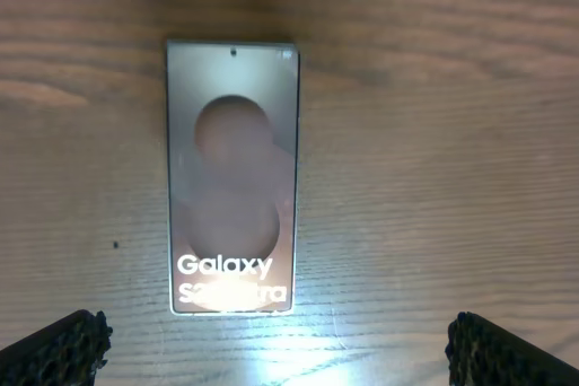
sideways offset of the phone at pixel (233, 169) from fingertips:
Left: 2.7cm
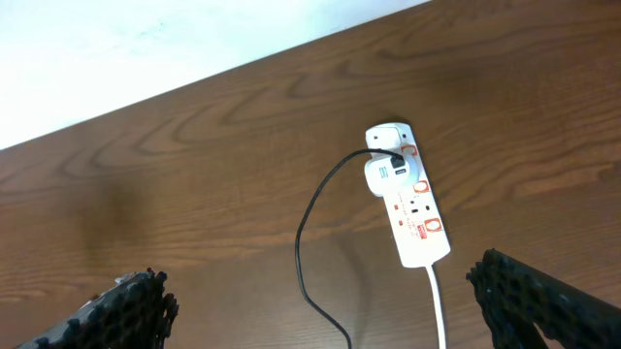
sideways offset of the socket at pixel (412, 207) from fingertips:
Right: 14.2cm
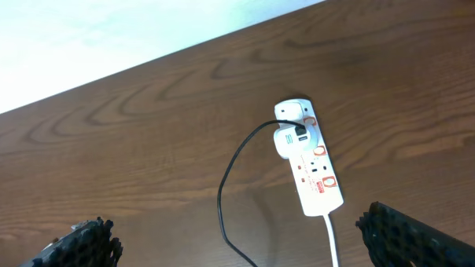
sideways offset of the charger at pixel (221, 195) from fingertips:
Left: 1.4cm
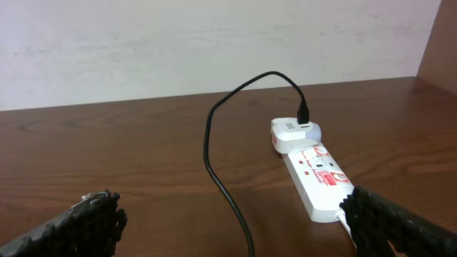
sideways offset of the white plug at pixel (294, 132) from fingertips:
Right: 9.8cm
